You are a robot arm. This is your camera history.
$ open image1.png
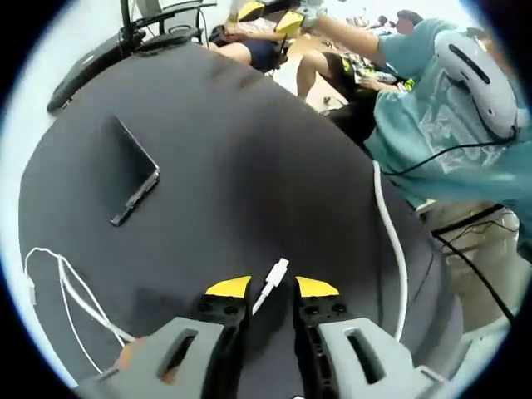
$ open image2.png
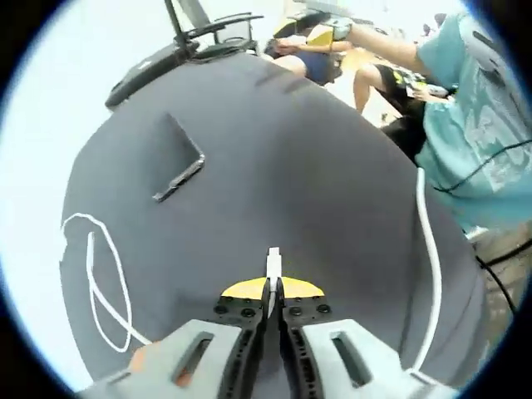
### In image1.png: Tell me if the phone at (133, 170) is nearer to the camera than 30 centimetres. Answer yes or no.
yes

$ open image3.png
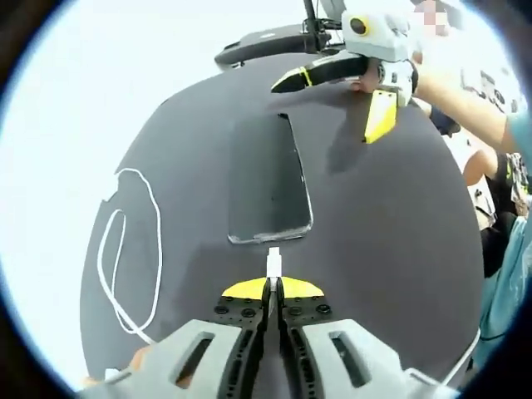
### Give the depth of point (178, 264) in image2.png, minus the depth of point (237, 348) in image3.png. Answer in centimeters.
9.4 centimetres

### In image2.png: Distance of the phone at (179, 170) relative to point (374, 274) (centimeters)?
around 22.2 centimetres

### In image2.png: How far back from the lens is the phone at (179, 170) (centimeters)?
around 18.4 centimetres

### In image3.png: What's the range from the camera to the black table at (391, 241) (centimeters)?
around 11.5 centimetres

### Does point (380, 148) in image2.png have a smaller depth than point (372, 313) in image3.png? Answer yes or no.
no

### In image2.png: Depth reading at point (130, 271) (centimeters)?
around 13.9 centimetres

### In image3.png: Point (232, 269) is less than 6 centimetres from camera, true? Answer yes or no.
no

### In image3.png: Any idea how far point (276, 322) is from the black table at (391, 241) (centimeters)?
around 11.1 centimetres

